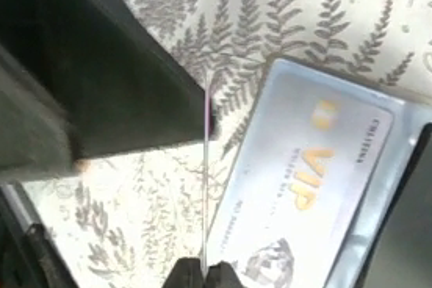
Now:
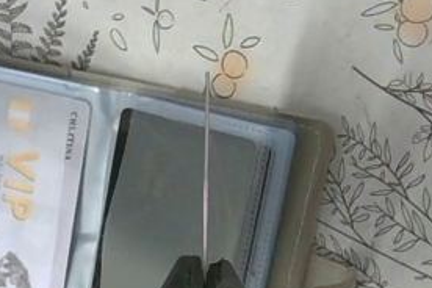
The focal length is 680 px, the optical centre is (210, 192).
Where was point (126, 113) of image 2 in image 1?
[428, 127]
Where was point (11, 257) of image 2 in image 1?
[283, 243]
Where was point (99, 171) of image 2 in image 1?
[386, 179]
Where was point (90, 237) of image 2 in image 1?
[362, 239]
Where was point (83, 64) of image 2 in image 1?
[391, 81]
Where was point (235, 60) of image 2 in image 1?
out of view
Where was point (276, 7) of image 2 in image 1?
out of view
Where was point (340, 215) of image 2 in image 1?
out of view
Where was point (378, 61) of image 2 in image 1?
out of view
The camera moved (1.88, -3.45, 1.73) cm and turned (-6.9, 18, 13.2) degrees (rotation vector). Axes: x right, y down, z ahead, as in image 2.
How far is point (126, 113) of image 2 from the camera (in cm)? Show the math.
Same point in image 1: (428, 127)
Lens distortion: small
With the camera's turn undone = (428, 127) rotated by (6.9, -18, -13.2) degrees = (182, 25)
Shift in y = 25 - 113 = -88 px
Pixels from centre = 25 - 192 = -167 px
Depth = (focal length * move down - pixels from centre * move ahead) / shift = (680 * (-3.45) - (-167) * 1.73) / (-88) = (-2346 - (-288.91)) / (-88) = -2057.09 / (-88) = 23.4 cm
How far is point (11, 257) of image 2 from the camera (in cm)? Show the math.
Same point in image 1: (283, 243)
Lens distortion: small
With the camera's turn undone = (283, 243) rotated by (6.9, -18, -13.2) degrees = (69, 168)
Shift in y = 168 - 257 = -89 px
Pixels from centre = 168 - 192 = -24 px
Depth = (focal length * move down - pixels from centre * move ahead) / shift = (680 * (-3.45) - (-24) * 1.73) / (-89) = (-2346 - (-41.52)) / (-89) = -2304.48 / (-89) = 25.9 cm
